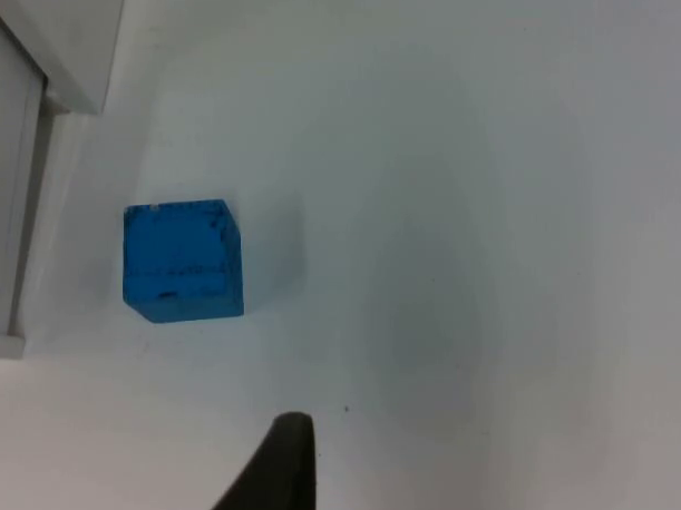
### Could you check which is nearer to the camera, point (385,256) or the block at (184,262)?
Pretty sure it's the block at (184,262).

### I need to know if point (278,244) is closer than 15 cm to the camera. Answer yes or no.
no

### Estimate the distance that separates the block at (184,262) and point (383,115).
Roughly 15.8 cm.

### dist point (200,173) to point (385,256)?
12.0 cm or so.

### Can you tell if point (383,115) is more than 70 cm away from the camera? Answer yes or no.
no

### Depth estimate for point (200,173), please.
Somewhere near 40.2 cm.

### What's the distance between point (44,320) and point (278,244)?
~13.3 cm

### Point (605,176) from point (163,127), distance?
roughly 26.1 cm

